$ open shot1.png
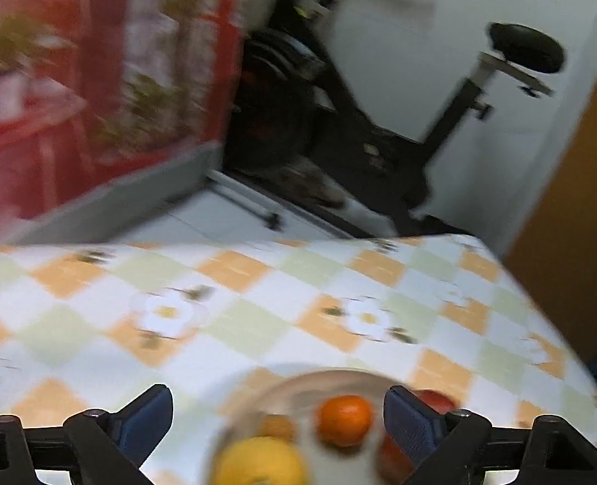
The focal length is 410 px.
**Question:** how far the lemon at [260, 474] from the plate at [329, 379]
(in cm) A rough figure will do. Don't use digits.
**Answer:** eleven centimetres

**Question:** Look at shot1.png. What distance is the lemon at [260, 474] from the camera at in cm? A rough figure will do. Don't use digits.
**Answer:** seventeen centimetres

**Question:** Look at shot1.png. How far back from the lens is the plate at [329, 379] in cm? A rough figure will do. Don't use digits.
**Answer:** twenty-seven centimetres

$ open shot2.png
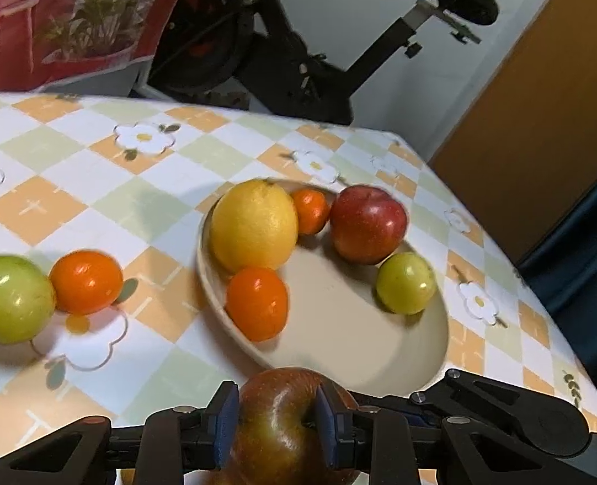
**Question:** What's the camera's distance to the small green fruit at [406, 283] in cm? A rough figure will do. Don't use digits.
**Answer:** twenty-nine centimetres

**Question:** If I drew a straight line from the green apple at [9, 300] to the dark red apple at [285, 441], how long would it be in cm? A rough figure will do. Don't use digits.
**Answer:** thirteen centimetres

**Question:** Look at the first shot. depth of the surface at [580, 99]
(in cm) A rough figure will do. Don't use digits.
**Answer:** ninety-nine centimetres

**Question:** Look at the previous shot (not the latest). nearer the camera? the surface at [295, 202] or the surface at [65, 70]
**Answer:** the surface at [65, 70]

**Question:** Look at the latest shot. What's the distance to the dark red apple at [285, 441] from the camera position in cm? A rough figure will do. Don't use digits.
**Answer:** thirteen centimetres

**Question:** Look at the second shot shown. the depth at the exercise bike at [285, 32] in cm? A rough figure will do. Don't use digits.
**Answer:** one hundred ten centimetres

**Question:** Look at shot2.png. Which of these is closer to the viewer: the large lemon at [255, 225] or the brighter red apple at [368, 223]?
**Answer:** the large lemon

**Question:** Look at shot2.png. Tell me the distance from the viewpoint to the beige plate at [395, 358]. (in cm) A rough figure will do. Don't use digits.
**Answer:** twenty-eight centimetres

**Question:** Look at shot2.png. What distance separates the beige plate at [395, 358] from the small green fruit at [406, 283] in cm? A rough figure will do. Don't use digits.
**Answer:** five centimetres

